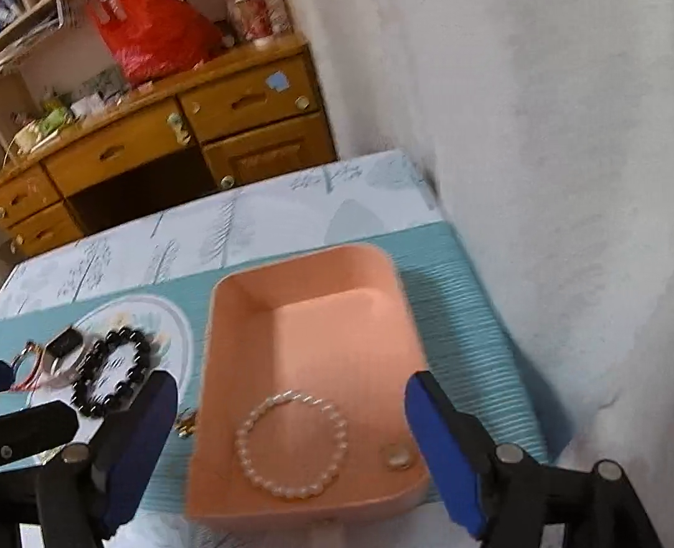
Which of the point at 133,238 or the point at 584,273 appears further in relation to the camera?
the point at 133,238

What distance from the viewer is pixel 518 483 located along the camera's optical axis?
6.6 cm

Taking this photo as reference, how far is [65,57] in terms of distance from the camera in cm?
104.0

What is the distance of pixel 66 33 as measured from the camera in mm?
976

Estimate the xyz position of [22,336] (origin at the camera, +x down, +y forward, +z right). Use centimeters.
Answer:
(7.9, 34.8, -38.6)

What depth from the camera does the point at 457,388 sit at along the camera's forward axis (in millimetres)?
223

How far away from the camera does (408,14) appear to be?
8.05 inches

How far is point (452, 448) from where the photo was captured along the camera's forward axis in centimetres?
8.2

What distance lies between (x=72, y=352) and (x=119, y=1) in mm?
990

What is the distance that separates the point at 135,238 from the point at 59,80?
1.314m

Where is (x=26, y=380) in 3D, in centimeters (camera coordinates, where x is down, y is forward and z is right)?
(11.4, 28.8, -32.1)

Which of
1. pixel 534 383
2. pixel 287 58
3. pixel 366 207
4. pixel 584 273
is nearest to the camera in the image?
pixel 584 273

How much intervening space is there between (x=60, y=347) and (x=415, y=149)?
0.456 m

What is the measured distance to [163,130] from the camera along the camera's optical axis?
0.867m

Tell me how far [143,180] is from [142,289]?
2.713ft

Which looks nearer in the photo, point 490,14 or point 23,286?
point 490,14

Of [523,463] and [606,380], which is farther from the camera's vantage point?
[606,380]

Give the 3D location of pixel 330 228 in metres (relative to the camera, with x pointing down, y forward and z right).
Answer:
(-0.043, 0.361, -0.006)

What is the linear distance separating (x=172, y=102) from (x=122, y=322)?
720 mm

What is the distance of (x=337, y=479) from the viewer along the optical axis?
0.643ft

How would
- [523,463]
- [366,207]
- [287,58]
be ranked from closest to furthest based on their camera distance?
[523,463] → [366,207] → [287,58]

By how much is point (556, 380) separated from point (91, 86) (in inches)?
65.94

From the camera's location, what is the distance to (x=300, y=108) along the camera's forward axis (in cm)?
88.8
